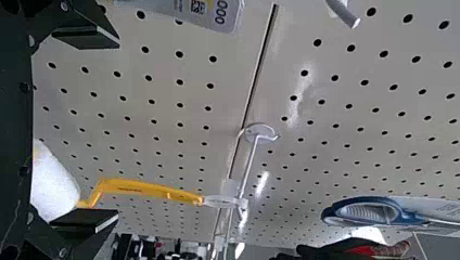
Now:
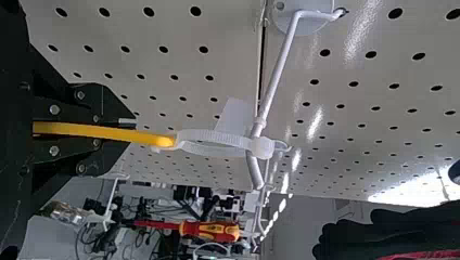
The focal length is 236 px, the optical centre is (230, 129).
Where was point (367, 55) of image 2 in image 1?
[290, 154]
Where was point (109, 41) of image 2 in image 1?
[148, 134]
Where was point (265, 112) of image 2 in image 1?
[243, 185]
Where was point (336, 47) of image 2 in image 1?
[275, 150]
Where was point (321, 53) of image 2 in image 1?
[268, 152]
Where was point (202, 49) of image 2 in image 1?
[203, 143]
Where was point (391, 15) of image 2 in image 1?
[299, 140]
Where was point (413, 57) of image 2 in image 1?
[312, 158]
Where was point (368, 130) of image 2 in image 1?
[295, 193]
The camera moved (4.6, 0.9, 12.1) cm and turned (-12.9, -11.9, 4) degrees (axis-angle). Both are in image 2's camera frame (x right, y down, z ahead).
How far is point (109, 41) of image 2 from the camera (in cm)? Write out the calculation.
In image 1: (148, 134)
Lens distortion: small
Without the rotation = (148, 134) rotated by (12.9, 11.9, -4) degrees = (198, 85)
Parallax in x = 198 − 109 = 89 px
Pixels from centre = 198 − 230 = -32 px
Depth = (focal length × move right − pixels from centre × move ahead) ÷ parallax = (236 × 4.6 − (-32) × 12.1) ÷ 89 = (1085.6 − (-387.2)) ÷ 89 = 1472.8 ÷ 89 = 16.5 cm
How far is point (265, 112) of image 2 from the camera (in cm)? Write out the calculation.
In image 1: (243, 185)
Lens distortion: small
Without the rotation = (243, 185) rotated by (12.9, 11.9, -4) degrees = (295, 129)
Parallax in x = 295 − 265 = 30 px
Pixels from centre = 295 − 230 = 65 px
Depth = (focal length × move right − pixels from centre × move ahead) ÷ parallax = (236 × 4.6 − 65 × 12.1) ÷ 30 = (1085.6 − 786.5) ÷ 30 = 299.1 ÷ 30 = 10.0 cm
